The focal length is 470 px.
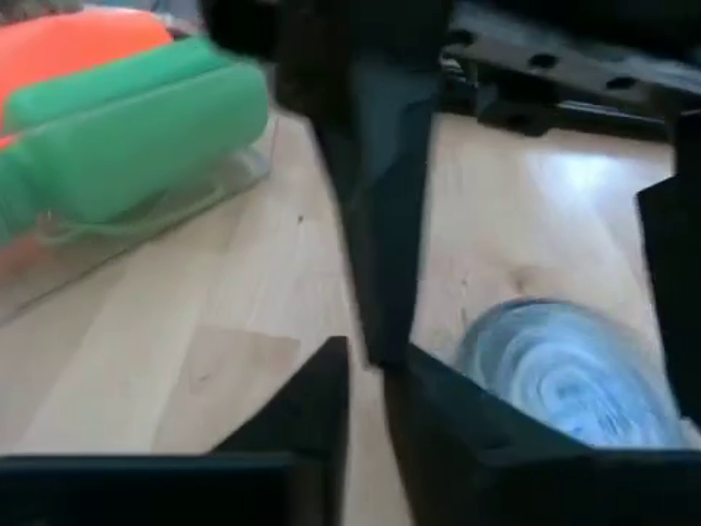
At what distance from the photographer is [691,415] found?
0.106 m

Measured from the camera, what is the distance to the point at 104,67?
0.226m

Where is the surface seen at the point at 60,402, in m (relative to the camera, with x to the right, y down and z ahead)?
(-0.113, 0.054, 0.175)

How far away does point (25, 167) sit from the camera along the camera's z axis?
0.194 metres

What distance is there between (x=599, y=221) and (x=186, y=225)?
0.260 metres

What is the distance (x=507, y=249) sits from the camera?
28.3cm

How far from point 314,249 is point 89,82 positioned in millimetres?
138

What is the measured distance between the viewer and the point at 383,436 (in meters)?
0.182

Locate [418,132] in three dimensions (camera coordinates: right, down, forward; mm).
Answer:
(12, -23, 85)

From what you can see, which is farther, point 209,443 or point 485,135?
point 485,135

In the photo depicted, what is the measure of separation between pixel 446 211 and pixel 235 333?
0.160 meters

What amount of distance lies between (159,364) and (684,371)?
17.7cm

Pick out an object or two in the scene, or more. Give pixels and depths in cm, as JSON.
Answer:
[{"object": "green bottle", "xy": [88, 146], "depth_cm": 20.7}, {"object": "orange bottle", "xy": [37, 60], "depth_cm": 25.3}]

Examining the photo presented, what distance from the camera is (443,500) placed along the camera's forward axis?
0.222 feet

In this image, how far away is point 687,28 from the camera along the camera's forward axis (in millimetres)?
107

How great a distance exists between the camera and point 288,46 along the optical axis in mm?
103

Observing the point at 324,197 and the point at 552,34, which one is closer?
the point at 552,34
